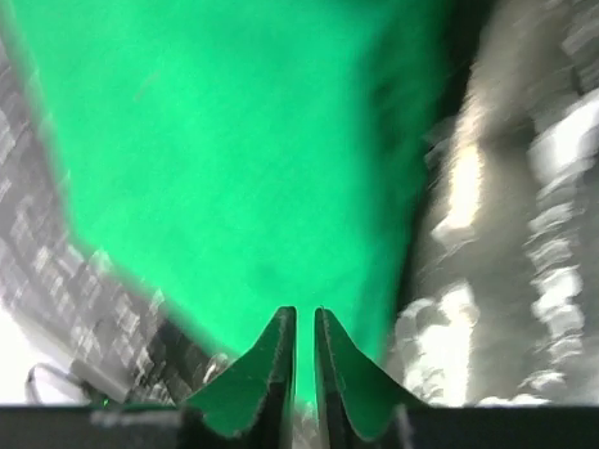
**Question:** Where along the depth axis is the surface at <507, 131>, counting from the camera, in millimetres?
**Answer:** I'd estimate 154 mm.

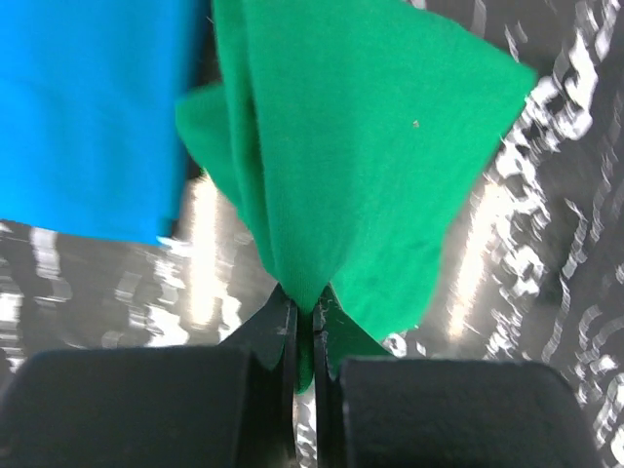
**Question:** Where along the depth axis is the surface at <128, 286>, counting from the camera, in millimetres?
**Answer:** I'd estimate 302 mm.

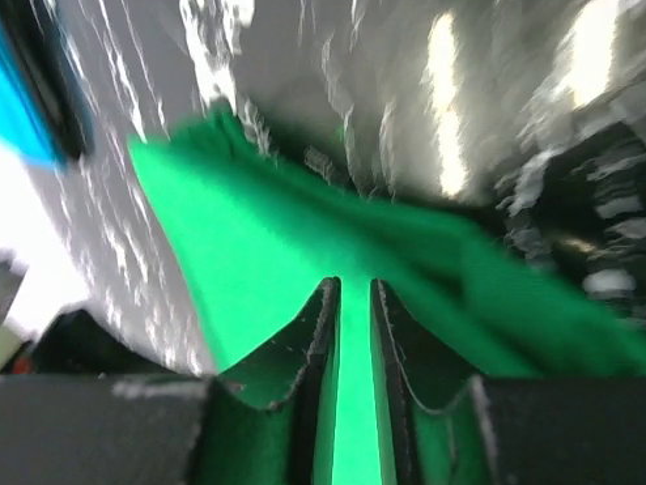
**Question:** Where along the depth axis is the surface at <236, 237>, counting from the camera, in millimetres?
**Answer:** I'd estimate 208 mm.

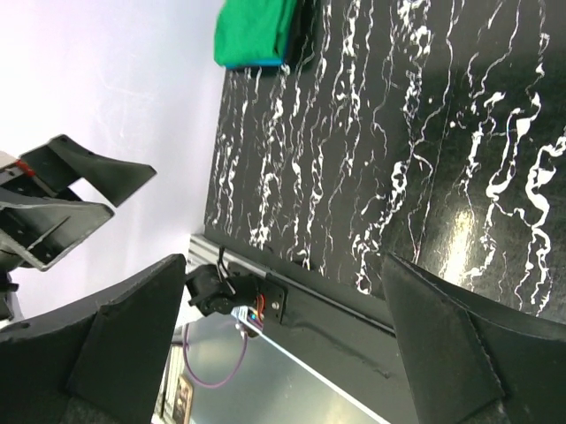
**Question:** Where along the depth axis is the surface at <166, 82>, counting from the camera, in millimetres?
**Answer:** I'd estimate 822 mm.

